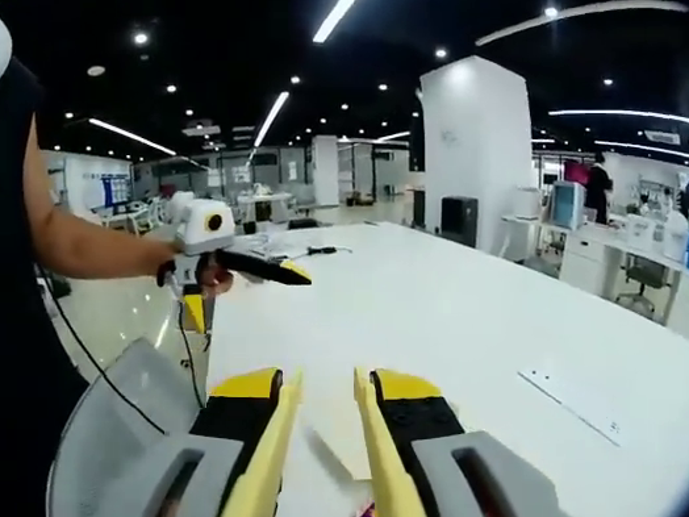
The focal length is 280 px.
Q: Please determine how far apart pixel [446, 244] and pixel [333, 428] are. Report lengths in centimetres. A rough figure will do. Spell it out.
A: One hundred twenty-six centimetres.
Q: What's the distance from my viewpoint to pixel [284, 215] in centimetres? A rough figure will do. Spell it out.
A: Five hundred seventy-eight centimetres.
Q: Find the depth of pixel [241, 282]. Report lengths in centimetres. A rough figure will do. Spell it out.
A: Ninety-seven centimetres.
Q: Find the depth of pixel [333, 428]. Report lengths in centimetres. A rough figure will do. Spell it out.
A: Thirty-seven centimetres.
